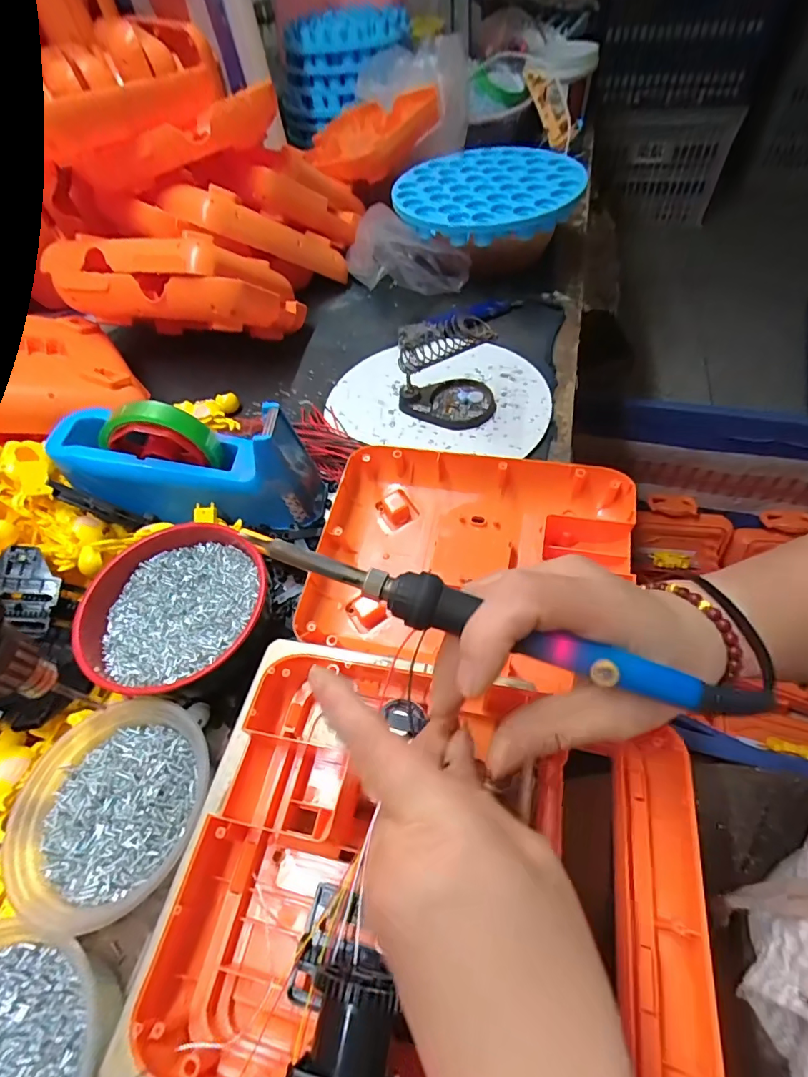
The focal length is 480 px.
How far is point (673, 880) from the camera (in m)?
0.196
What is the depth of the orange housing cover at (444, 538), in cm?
36.9
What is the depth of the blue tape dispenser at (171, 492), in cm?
39.3
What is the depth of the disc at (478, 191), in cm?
58.4
